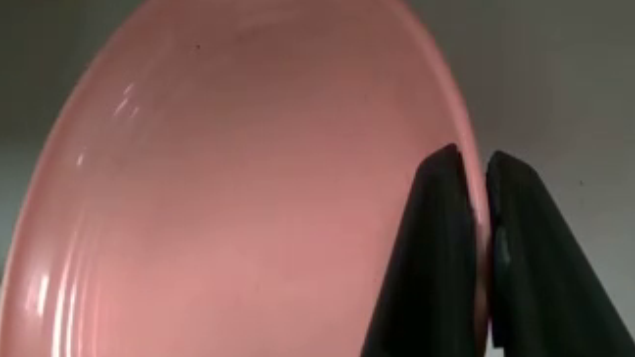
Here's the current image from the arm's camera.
distance camera the point at (204, 246)
A rough figure will do. 175 mm
Range to the point at (226, 93)? A rough figure will do. 174 mm
How much distance separates the camera from the point at (304, 332)? A rough figure will do. 151 mm
Can you measure the point at (204, 246) to the point at (304, 332)? A rough figure will do. 40 mm
For this image, determine the depth of the point at (293, 28). A rough figure will do. 159 mm
Report the depth value at the point at (238, 275). A rough figure will do. 167 mm
How far from the point at (226, 93) is the point at (189, 342)? A rough figure will do. 65 mm
Checking: how far is the point at (234, 244) from my camera right now? A rough figure will do. 170 mm
